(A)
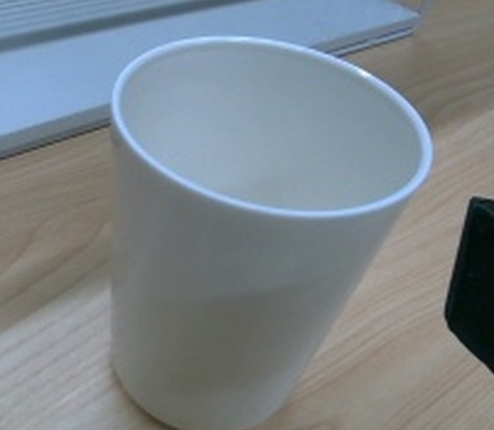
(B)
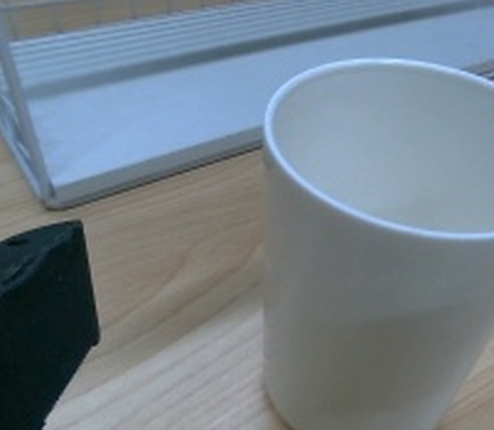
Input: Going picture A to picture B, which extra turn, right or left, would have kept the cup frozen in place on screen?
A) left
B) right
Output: B)
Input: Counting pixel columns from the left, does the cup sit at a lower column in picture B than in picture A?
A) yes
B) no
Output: B)
